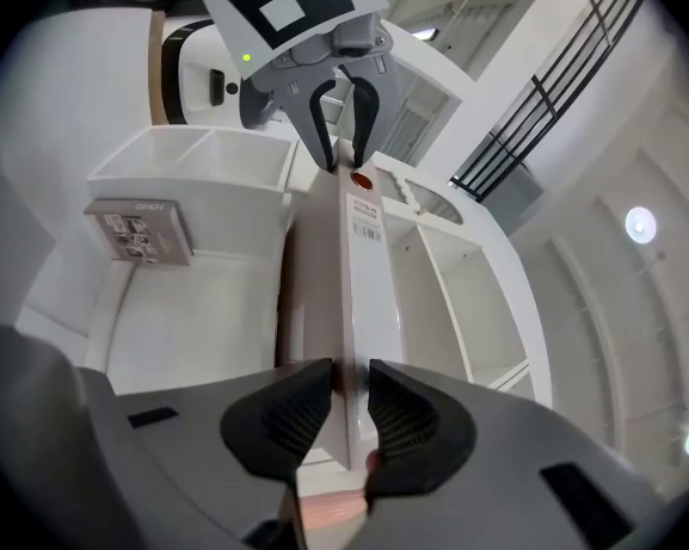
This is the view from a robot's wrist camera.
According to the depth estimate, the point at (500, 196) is 2.31 m from the camera.
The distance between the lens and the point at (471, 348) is 0.54 m.
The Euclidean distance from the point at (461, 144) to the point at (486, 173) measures 0.90 m.
